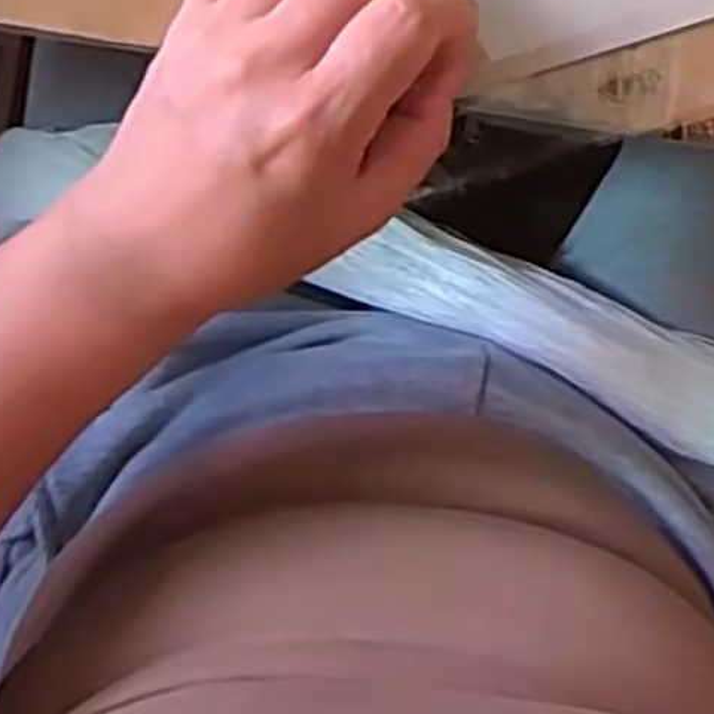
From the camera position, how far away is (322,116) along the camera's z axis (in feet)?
0.901

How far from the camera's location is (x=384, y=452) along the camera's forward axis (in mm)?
432

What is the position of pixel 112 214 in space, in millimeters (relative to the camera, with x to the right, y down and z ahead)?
(-67, -41, 310)

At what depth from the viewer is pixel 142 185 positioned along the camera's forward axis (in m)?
0.304

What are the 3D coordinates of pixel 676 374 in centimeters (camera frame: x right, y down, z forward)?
(13.6, 0.8, 45.4)

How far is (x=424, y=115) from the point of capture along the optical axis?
319mm

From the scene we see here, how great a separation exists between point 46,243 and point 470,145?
0.128 m

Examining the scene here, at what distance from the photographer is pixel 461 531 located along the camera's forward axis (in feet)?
1.249

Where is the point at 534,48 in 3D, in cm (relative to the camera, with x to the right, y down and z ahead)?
(5.6, -9.9, 33.1)

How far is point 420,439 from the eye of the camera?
17.07 inches

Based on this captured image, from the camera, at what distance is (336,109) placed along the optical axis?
27.5 centimetres

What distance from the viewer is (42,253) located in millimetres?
317

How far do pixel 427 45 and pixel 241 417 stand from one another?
20.9 centimetres

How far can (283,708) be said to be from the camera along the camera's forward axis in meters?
0.276

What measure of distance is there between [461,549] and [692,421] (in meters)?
0.136
